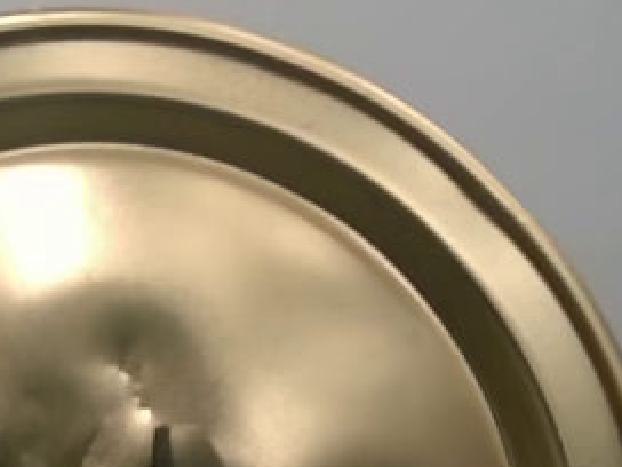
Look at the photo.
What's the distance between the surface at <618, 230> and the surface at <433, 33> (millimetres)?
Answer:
75mm.
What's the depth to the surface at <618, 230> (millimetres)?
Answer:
261mm.
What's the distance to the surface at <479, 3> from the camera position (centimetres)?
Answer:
26.6cm.
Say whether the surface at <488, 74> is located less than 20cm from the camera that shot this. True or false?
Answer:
False.
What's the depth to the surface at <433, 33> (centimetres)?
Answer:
26.2cm.
